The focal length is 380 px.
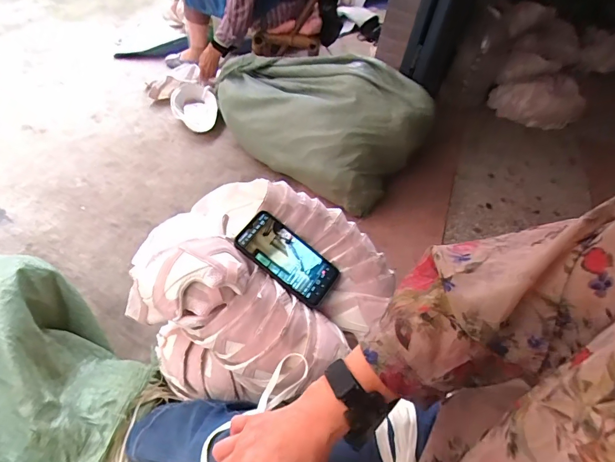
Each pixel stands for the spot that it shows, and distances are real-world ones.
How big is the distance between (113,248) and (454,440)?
106.9 cm

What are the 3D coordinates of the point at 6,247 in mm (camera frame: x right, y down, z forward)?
(-894, 48, 1113)

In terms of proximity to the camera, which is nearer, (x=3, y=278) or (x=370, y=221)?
(x=3, y=278)

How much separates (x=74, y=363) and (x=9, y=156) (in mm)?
1053

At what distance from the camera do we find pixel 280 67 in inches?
51.87

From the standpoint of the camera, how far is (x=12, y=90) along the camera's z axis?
1734 millimetres

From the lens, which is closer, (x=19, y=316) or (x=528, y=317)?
(x=528, y=317)

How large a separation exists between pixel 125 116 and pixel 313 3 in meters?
1.026

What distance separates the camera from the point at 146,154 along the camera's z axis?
56.49 inches

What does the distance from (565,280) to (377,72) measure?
1097 mm

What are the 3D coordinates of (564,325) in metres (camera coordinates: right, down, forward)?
(0.183, 0.067, 0.268)

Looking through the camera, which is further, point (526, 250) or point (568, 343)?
point (526, 250)

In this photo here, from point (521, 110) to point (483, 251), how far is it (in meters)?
1.701

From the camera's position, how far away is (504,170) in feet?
5.030

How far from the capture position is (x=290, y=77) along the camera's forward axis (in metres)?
1.298

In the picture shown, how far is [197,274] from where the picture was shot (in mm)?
503

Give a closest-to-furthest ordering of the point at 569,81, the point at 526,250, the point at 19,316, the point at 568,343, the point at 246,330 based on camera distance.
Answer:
the point at 568,343 → the point at 526,250 → the point at 246,330 → the point at 19,316 → the point at 569,81

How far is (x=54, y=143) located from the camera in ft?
4.791

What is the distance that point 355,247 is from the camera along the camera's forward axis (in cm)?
63.5

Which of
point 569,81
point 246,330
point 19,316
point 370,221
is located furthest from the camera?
point 569,81

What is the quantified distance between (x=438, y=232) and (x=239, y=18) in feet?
3.737

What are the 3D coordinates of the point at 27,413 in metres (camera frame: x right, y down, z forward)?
(-0.464, 0.302, 0.622)

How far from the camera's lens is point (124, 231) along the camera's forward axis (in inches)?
46.09
